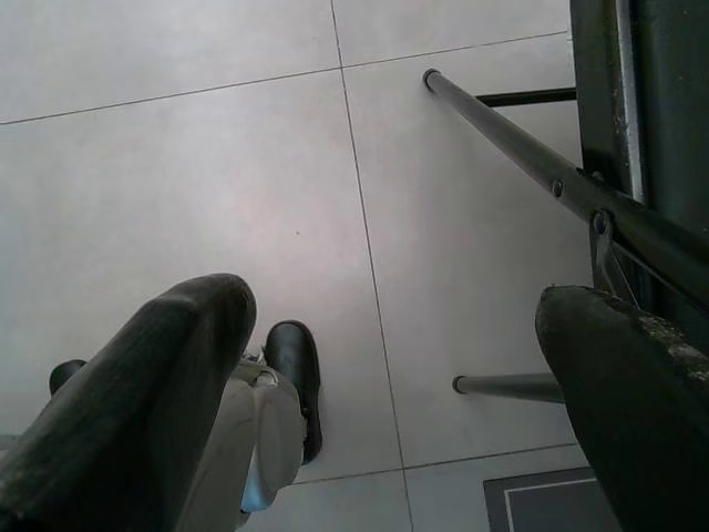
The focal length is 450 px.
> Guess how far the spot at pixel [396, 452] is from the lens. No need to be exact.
63 cm
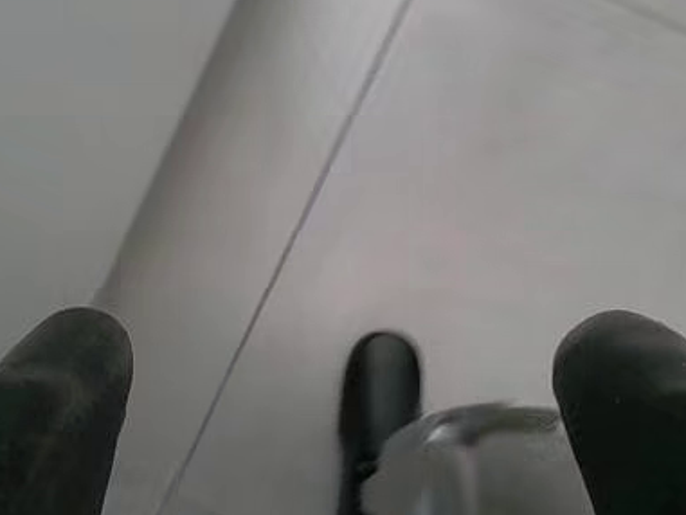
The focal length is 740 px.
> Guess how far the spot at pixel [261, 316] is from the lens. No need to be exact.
62 cm
